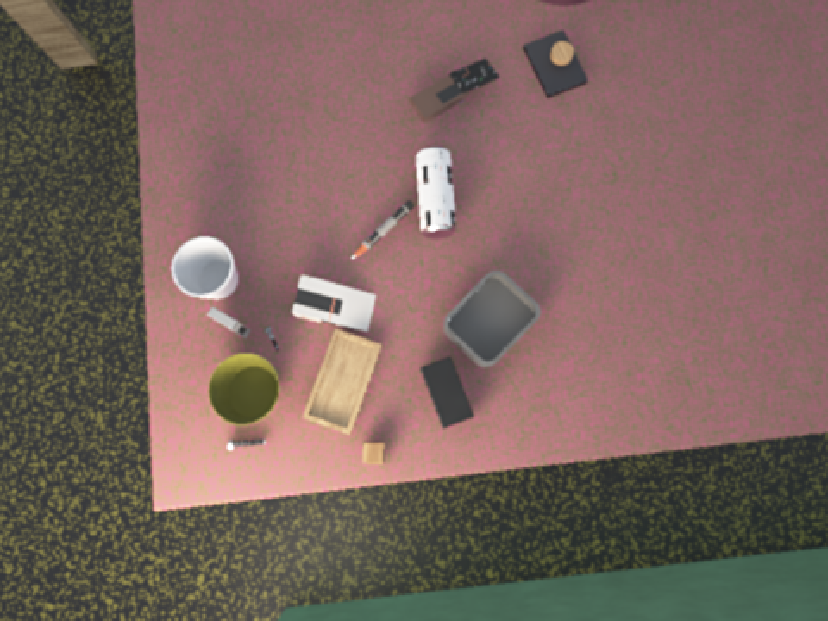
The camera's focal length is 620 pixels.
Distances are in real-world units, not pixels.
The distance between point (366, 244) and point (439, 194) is 13.5 cm.
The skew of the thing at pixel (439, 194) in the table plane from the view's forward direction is 4 degrees.
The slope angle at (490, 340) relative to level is 0 degrees.
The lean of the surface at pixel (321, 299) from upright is 71 degrees.
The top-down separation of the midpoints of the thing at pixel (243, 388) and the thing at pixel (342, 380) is 13.6 cm.
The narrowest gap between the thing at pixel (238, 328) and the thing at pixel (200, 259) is 1.6 cm.
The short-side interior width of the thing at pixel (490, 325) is 8.8 cm.
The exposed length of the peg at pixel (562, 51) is 1.1 cm.
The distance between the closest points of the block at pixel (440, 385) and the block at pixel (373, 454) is 8.7 cm.
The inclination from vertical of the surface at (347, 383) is 90 degrees.
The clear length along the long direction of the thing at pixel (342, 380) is 12.7 cm.
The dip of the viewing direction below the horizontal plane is 79 degrees.
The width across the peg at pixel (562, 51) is 3.5 cm.
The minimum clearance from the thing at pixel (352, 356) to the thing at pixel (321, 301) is 0.8 cm.
